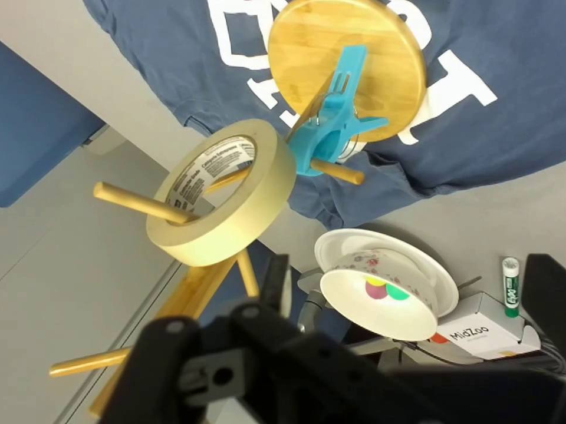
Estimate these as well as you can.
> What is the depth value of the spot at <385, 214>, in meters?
About 0.556 m from the camera.
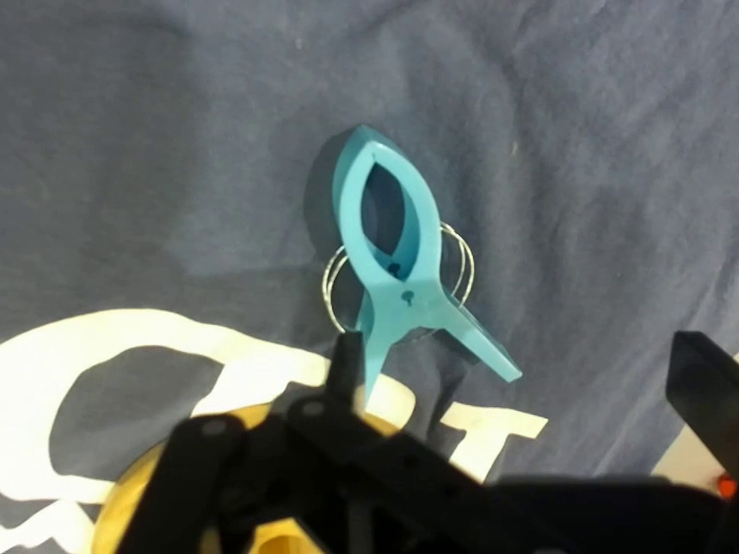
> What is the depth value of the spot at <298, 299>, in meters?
About 0.223 m from the camera.
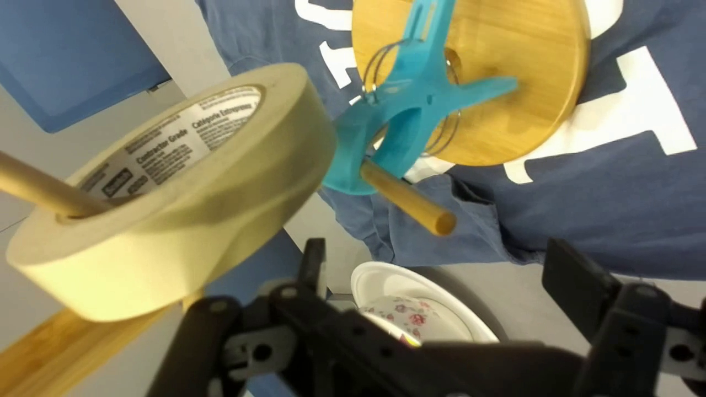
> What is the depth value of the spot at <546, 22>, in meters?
About 0.209 m from the camera.
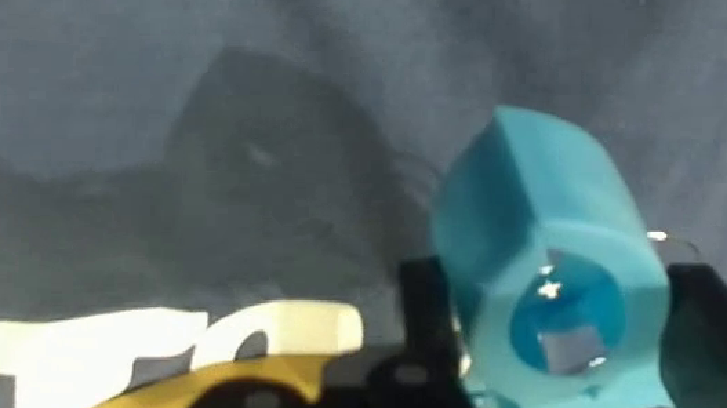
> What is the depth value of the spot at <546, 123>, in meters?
About 0.173 m from the camera.
